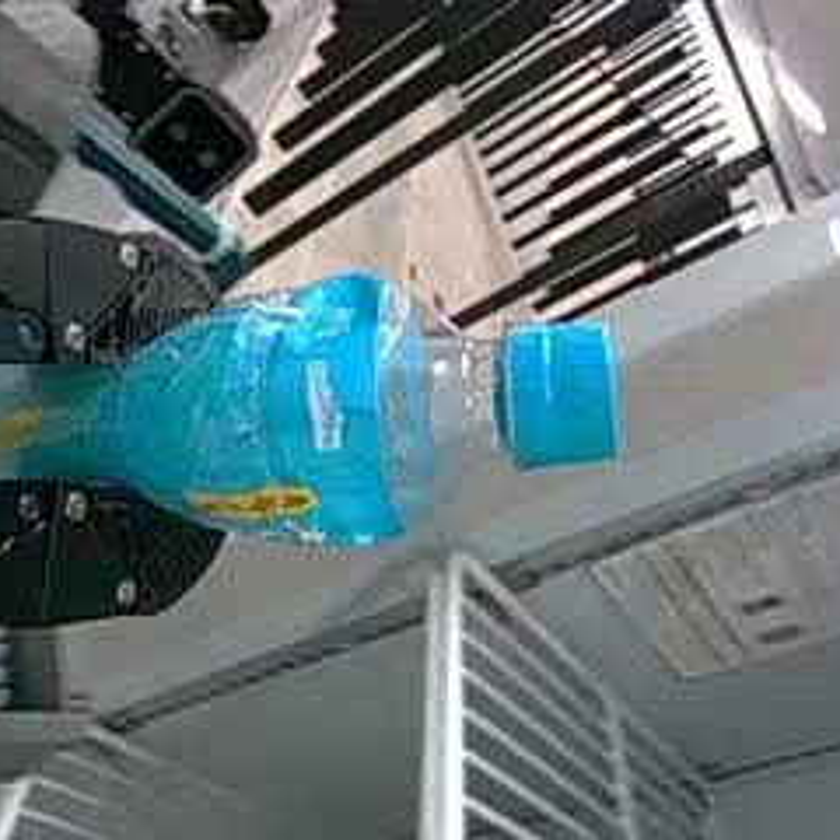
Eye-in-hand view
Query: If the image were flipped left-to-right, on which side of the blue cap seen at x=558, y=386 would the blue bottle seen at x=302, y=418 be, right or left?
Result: right
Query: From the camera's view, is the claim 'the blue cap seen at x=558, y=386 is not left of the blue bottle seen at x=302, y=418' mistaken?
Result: no
